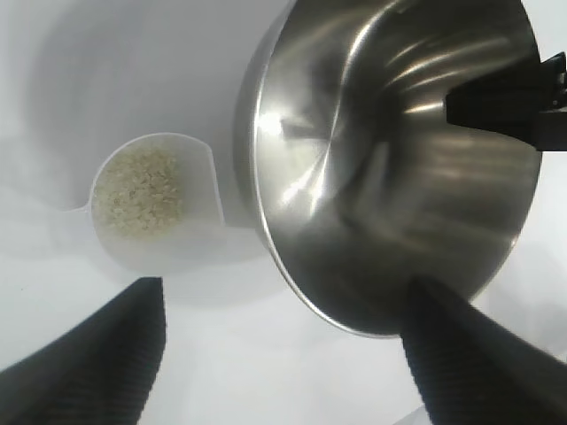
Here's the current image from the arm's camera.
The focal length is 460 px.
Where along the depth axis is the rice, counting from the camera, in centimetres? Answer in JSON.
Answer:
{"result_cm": 29.6}
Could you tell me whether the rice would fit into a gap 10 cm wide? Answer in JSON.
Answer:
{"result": true}
